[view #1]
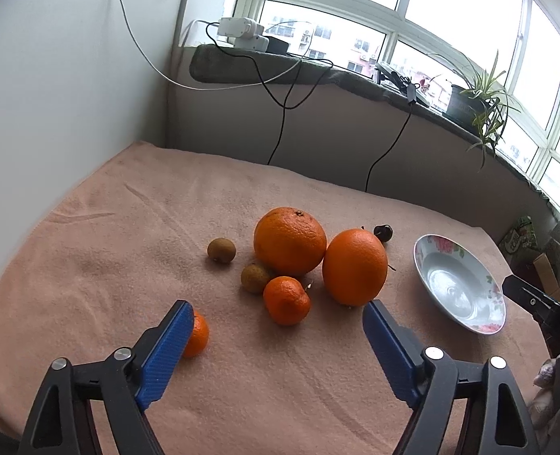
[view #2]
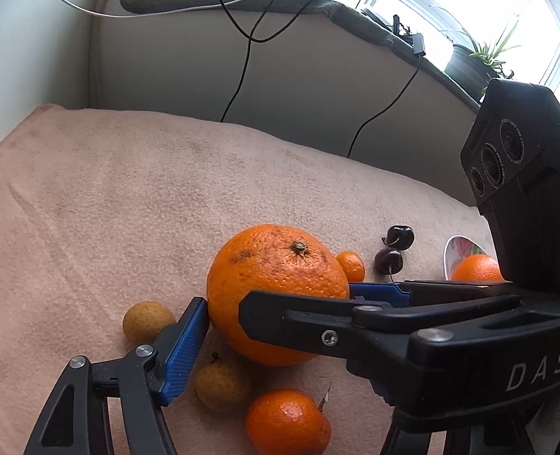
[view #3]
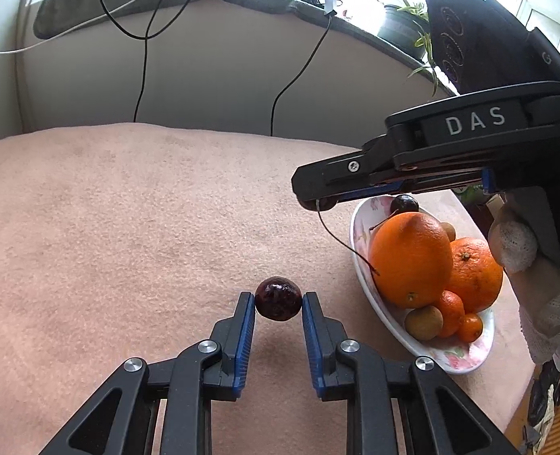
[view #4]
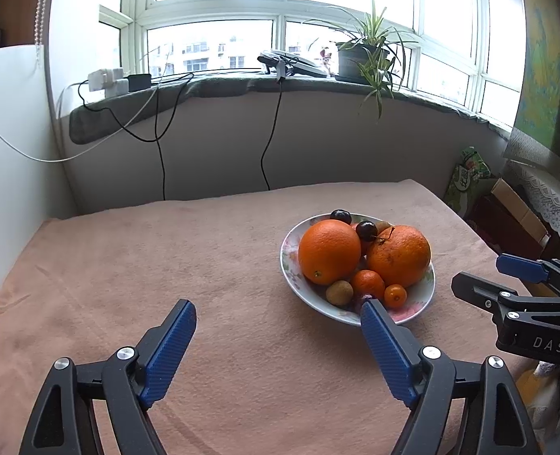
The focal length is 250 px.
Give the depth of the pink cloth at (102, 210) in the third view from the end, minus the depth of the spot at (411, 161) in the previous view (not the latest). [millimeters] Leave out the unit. 73
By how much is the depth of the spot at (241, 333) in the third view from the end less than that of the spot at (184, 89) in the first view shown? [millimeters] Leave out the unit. 372
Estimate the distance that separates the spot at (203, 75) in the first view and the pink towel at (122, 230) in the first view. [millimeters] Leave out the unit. 387
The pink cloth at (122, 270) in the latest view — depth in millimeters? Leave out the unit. 271
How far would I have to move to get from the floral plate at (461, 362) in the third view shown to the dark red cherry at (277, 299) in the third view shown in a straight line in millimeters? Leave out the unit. 147
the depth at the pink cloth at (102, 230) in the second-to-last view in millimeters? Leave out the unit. 140
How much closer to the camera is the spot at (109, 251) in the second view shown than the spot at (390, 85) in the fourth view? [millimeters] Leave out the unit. 280
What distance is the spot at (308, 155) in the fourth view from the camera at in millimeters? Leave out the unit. 568
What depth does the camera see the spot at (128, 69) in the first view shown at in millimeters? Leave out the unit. 291
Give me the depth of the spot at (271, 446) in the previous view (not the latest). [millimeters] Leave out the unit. 88
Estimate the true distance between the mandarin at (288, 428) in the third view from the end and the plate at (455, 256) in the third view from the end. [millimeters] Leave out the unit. 256
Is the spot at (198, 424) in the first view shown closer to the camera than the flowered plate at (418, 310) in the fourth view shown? Yes.
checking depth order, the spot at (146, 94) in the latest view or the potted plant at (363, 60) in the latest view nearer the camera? spot at (146, 94) in the latest view
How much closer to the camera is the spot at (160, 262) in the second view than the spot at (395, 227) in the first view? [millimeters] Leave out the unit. 236
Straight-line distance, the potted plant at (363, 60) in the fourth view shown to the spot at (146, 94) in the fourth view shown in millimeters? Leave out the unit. 506
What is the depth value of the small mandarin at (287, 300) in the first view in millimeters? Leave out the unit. 186
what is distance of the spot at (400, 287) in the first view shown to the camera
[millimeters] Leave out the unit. 272
